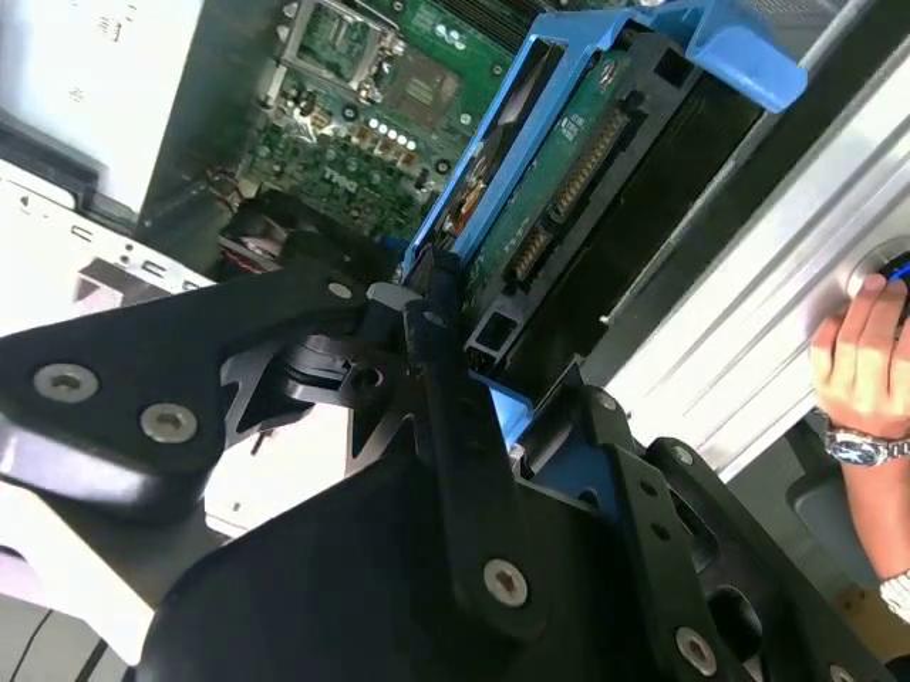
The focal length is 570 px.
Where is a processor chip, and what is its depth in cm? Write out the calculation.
Location: (424, 85)
Edge pixels: (394, 72), (448, 105)
Size in the image = √((448 − 394)² + (105 − 72)²) = 63 px
Actual size ≈ 4.2 cm
Depth = focal length × actual size ÷ size in the image = 570 × 4.2 ÷ 63 = 38.0 cm
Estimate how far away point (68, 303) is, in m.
0.50
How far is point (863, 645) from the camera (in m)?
0.08
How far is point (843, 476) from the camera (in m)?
0.60
